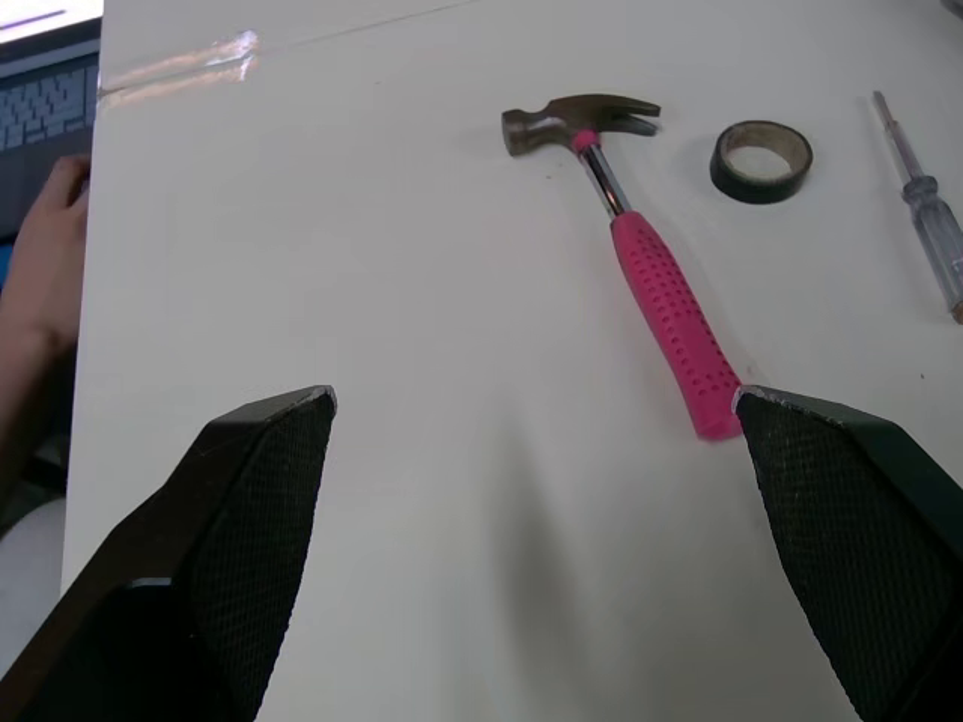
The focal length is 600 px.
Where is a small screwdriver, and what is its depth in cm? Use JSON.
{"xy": [941, 236], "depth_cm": 23.8}
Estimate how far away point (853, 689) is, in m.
0.069
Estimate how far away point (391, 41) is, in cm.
33.9
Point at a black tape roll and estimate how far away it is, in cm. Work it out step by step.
Position in the image: (754, 134)
Edge pixels: (715, 147), (803, 177)
Span in pixels = sqrt((803 - 715)**2 + (177 - 147)**2) = 93 px
Physical span ~ 3.9 cm
Depth = focal length * physical span / span in pixels = 600 * 3.9 / 93 = 25.2 cm
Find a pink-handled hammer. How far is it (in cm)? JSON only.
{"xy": [574, 121], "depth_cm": 27.4}
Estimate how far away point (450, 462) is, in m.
0.211
